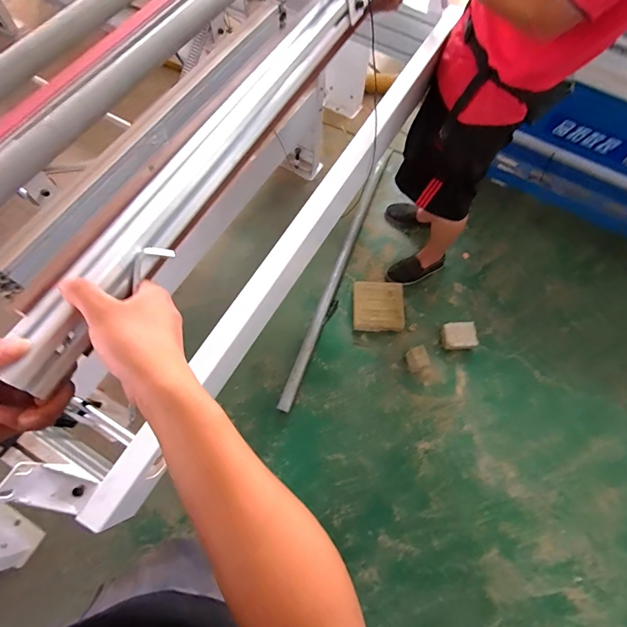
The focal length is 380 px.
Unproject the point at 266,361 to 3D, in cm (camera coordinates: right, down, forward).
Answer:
(-18.5, 19.0, 149.5)

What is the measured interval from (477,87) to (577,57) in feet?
0.645

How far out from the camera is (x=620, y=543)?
1.349 metres

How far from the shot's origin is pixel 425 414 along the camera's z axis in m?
1.447

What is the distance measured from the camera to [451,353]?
4.992ft

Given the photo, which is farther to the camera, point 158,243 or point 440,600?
point 440,600

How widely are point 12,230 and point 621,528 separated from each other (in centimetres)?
193.4

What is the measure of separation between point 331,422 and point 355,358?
0.869 ft

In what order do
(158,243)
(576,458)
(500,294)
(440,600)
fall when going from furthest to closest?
(500,294)
(576,458)
(440,600)
(158,243)

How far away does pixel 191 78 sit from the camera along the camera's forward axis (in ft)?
3.154

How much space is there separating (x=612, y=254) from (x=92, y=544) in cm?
235.6

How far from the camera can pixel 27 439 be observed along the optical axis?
58.6 cm

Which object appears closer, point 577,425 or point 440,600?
point 440,600

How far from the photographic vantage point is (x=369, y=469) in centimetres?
134.4

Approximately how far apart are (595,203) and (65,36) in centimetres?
198.7

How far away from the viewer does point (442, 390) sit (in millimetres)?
1451

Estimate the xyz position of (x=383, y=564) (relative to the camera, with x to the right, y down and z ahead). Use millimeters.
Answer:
(226, 815, 1238)

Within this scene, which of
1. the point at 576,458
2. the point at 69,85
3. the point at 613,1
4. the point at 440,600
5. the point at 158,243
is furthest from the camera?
the point at 576,458

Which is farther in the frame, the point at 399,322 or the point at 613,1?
the point at 399,322

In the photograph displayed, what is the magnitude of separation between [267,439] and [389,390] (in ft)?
1.607

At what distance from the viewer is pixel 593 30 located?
0.713 meters

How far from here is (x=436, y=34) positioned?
1.018 meters

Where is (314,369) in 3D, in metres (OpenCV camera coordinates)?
(0.004, 0.217, 1.481)
